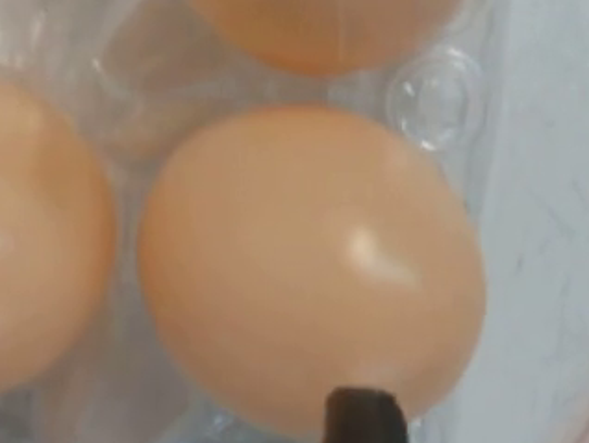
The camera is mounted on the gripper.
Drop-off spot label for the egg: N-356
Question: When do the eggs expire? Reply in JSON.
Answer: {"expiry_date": null, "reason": "can't tell from the photo"}

Question: distance camera the spot at pixel <263, 112>
I need it in cm.
Answer: 15.3 centimetres

Question: closer to camera: the spot at pixel <530, 366> or the spot at pixel <380, 412>?
Answer: The spot at pixel <380, 412>

Question: Tell me which of the spot at pixel <506, 284> and the egg at <312, 267> is more distant from the lens.
Answer: The spot at pixel <506, 284>

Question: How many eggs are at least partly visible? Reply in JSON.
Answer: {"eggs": 3}

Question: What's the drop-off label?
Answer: The drop-off label is N-356.

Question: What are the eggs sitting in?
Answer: A clear plastic carton

Question: For this image, is the spot at pixel <117, 117> less than 7 centimetres away from the camera?
Answer: No

